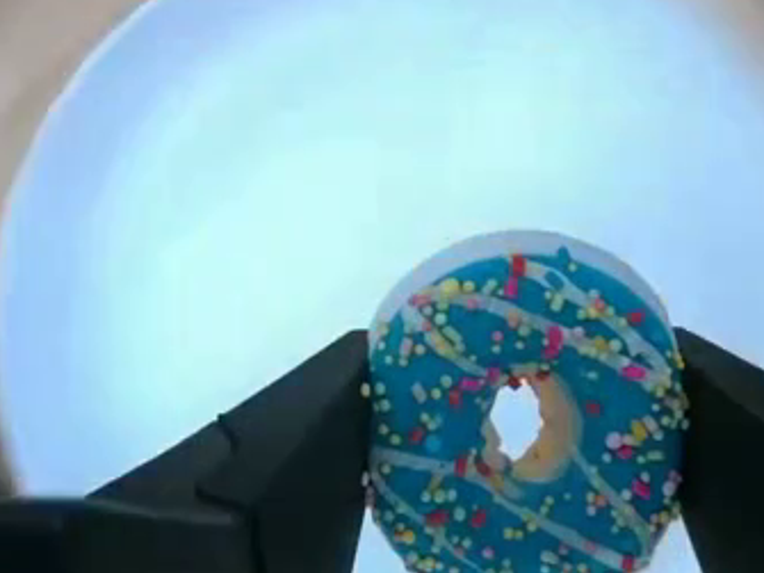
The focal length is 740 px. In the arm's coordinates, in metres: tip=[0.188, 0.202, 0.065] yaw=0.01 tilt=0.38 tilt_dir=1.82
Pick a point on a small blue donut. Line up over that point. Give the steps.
Small blue donut: pixel (523, 311)
Going straight down, the gripper lands at: (523, 367)
Error right in the image ≈ 0.000 m
Error up in the image ≈ 0.009 m
Image right, in the arm's axes = (cos(yaw), sin(yaw)) = (cos(0.01), sin(0.01)) = (1.000, 0.010)
Image up, in the arm's axes = (-sin(yaw), cos(yaw)) = (-0.010, 1.000)
Move = error right × image right + error up × image up = 0.000 × (1.000, 0.010) + 0.009 × (-0.010, 1.000) = (0.000, 0.009) m
New position = tip + move = (0.188, 0.202) + (0.000, 0.009) = (0.188, 0.211) m
Distance to move = √(0.000² + 0.009²) = 0.009 m
Lined up already (within 0.02 m)? 0.009 < 0.02, so yes
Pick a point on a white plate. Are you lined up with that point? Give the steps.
White plate: pixel (427, 74)
Going straight down, the gripper lands at: (523, 367)
Error right in the image ≈ -0.020 m
Error up in the image ≈ 0.055 m
Image right, in the arm's axes = (cos(yaw), sin(yaw)) = (cos(0.01), sin(0.01)) = (1.000, 0.010)
Image up, in the arm's axes = (-sin(yaw), cos(yaw)) = (-0.010, 1.000)
Move = error right × image right + error up × image up = -0.020 × (1.000, 0.010) + 0.055 × (-0.010, 1.000) = (-0.021, 0.055) m
New position = tip + move = (0.188, 0.202) + (-0.021, 0.055) = (0.167, 0.257) m
Distance to move = √((-0.021)² + 0.055²) = 0.059 m
Lined up (within 0.02 m)? 0.059 ≥ 0.02, so no
